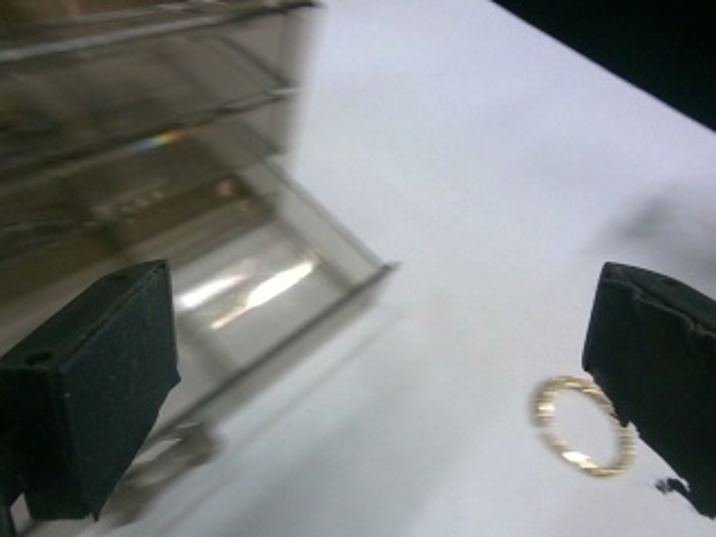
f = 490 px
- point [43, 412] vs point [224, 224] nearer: Point [43, 412].
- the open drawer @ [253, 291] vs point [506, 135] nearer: The open drawer @ [253, 291].
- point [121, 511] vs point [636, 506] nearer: Point [121, 511].
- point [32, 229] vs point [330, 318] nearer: Point [32, 229].
